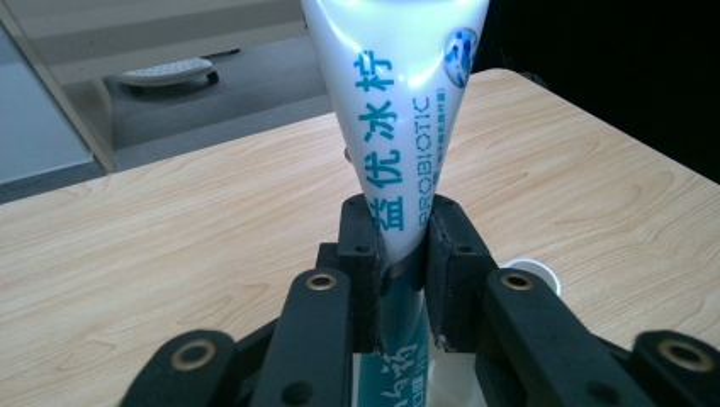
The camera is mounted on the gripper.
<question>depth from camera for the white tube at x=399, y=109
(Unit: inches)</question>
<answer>3.0 inches</answer>
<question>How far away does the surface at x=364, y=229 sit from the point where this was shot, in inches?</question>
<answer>3.4 inches</answer>
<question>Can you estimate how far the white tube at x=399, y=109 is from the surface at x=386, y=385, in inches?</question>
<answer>2.9 inches</answer>
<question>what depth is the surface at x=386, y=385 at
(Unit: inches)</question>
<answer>4.0 inches</answer>
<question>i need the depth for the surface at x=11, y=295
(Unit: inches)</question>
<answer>10.1 inches</answer>
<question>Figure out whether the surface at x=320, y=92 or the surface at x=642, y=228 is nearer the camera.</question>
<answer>The surface at x=642, y=228</answer>
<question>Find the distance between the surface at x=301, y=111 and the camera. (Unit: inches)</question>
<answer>59.9 inches</answer>
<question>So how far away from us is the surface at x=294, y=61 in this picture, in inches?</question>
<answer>73.2 inches</answer>
